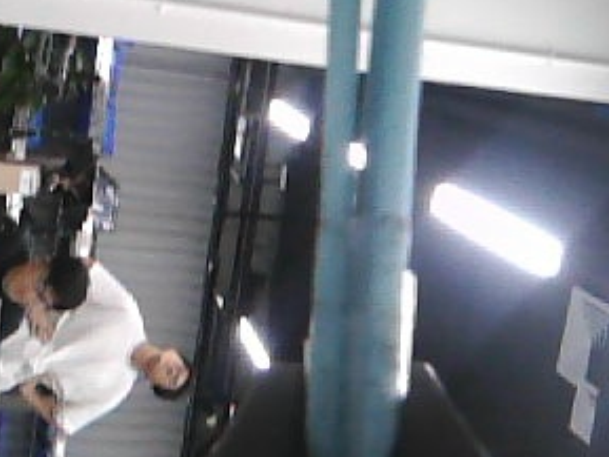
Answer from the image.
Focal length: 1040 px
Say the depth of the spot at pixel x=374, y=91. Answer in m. approximately 0.11 m
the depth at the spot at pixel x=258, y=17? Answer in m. approximately 2.67 m
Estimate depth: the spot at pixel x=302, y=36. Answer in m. approximately 2.71 m
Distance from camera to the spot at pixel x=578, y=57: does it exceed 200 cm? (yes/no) yes
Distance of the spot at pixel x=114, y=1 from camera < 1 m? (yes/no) no
